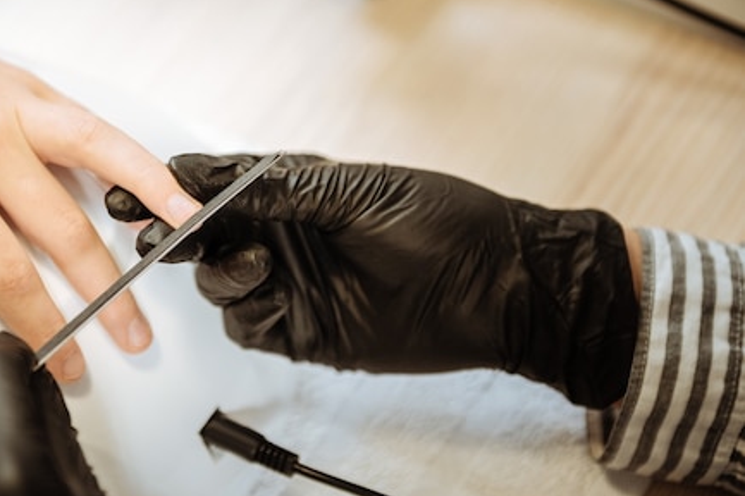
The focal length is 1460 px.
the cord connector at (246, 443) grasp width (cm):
1.0
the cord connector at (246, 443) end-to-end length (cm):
3.6
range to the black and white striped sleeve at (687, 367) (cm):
52.3
